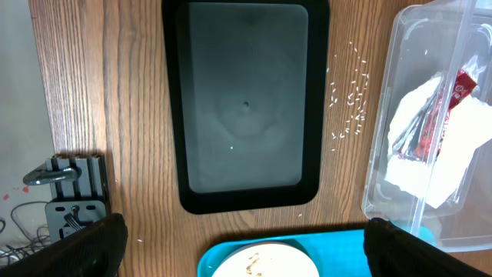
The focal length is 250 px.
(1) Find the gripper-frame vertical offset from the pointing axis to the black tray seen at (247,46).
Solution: Up by 3.9 cm.
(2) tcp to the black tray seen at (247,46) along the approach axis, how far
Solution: About 26.4 cm.
